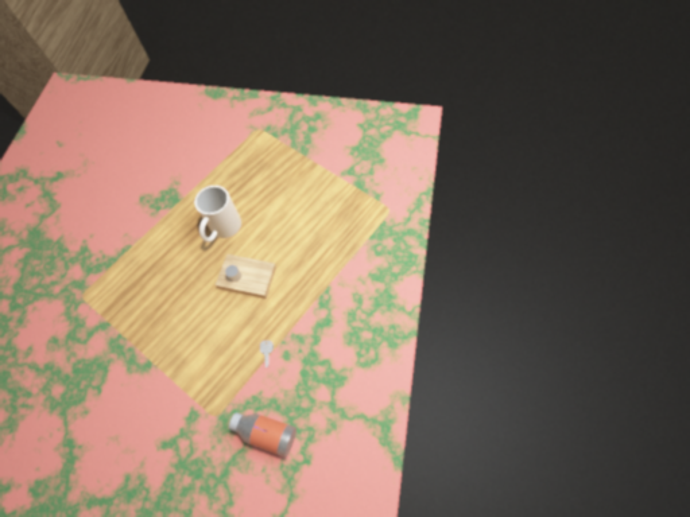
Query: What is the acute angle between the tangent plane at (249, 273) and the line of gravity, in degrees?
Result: about 90 deg
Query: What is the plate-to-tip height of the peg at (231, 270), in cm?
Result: about 2.8cm
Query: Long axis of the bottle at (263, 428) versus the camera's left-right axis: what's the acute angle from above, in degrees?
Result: about 18 deg
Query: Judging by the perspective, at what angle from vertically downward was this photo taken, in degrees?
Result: about 26 deg
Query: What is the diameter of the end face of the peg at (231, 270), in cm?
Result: about 2.6cm
